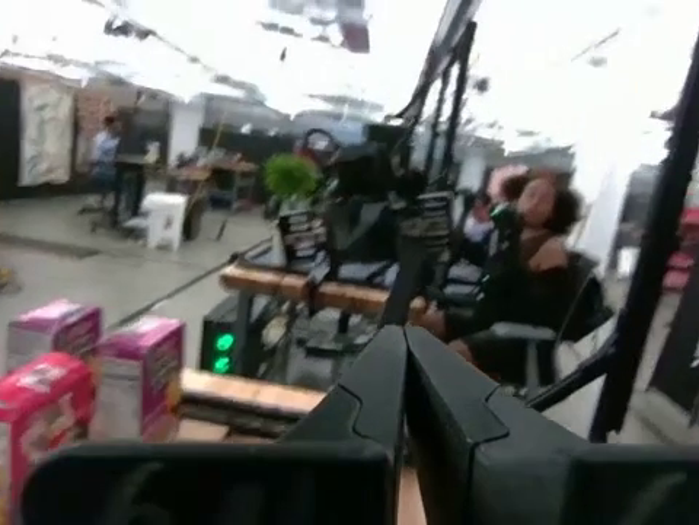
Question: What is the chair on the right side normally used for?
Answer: A chair is normally used for sitting on.

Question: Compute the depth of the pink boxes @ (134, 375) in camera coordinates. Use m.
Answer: Maybe 0.39 meters.

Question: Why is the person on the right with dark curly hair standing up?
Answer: That person isn't standing; they are sitting in a chair.

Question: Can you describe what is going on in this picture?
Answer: This is a blurry view of a large, bright indoor workspace, with the dark jaws of a gripper in the foreground. Several colorful boxes stand at the lower left, and a person with dark curly hair sits in a chair on the right. Behind them are workbenches, equipment and another person in the distance.

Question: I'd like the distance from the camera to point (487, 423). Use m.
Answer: Looks like 0.06 meters.

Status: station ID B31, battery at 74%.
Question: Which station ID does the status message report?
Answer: Station B31

